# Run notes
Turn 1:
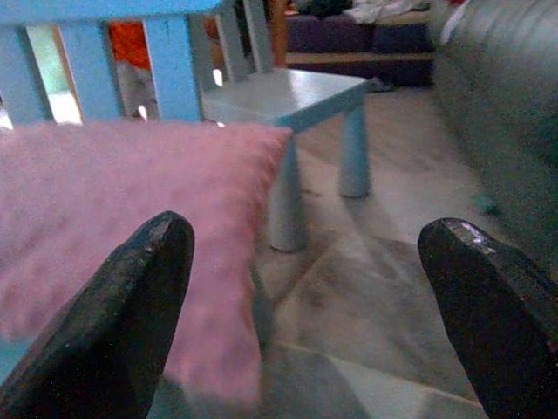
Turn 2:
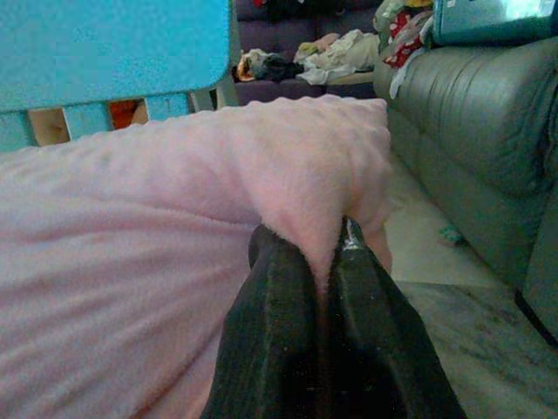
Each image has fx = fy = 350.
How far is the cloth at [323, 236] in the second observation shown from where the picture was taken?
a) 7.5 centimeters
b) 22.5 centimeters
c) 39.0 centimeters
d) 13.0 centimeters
a
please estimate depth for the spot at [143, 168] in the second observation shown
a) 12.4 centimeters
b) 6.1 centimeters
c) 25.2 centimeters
a
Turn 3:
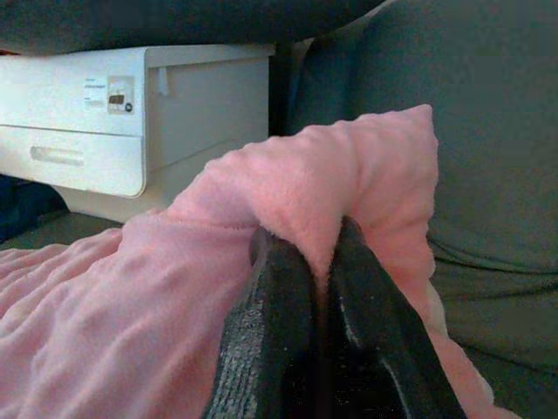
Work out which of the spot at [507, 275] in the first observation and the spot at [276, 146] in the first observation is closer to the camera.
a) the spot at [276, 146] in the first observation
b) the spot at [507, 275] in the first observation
b
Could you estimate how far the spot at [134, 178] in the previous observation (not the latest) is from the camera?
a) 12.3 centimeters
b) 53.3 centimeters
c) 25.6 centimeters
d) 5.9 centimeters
a
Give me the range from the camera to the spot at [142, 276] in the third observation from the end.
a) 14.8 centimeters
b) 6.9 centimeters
b
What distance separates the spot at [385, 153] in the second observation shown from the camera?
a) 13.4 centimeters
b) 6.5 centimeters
a
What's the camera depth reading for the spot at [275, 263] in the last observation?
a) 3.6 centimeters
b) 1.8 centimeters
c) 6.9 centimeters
c
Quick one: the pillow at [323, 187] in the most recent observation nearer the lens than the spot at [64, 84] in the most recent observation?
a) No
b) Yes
b
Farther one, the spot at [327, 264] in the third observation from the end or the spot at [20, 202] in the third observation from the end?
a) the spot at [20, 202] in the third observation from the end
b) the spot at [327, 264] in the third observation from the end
b
